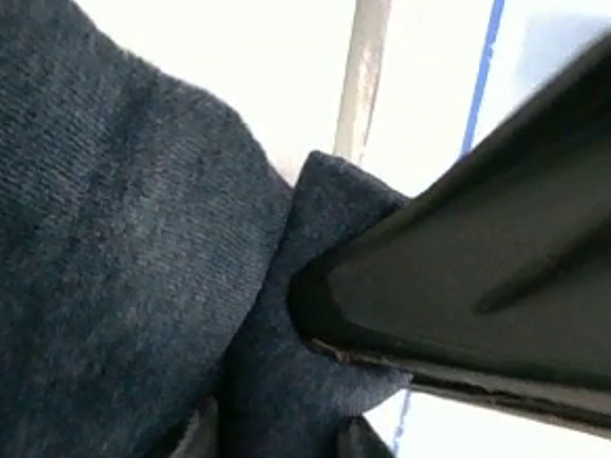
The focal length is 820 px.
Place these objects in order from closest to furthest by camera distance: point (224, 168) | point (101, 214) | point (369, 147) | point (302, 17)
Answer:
point (101, 214) → point (224, 168) → point (302, 17) → point (369, 147)

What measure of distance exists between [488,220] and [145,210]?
0.187ft

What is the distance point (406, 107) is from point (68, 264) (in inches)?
4.76

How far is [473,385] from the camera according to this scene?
0.456ft

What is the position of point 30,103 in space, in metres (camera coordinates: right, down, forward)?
(-0.031, -0.014, 0.094)

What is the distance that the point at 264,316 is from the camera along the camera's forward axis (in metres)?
0.145

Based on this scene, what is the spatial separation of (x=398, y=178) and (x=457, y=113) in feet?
0.127

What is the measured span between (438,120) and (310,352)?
104 mm

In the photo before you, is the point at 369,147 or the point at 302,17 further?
the point at 369,147

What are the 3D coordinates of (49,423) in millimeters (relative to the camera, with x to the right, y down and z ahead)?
(-35, 27, 111)

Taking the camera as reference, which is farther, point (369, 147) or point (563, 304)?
point (369, 147)

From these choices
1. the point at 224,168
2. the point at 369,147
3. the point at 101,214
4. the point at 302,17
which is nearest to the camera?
the point at 101,214

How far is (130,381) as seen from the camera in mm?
121

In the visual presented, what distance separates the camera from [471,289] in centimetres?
13.2

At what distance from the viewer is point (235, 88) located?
0.464 feet

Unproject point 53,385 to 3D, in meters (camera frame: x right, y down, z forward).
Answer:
(-0.034, 0.021, 0.110)

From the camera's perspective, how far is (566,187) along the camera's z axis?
0.134 m

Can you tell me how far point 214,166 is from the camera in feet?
0.414

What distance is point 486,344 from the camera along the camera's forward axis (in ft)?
0.417

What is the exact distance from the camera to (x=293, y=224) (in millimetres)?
148

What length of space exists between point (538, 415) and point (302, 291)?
4.6 cm
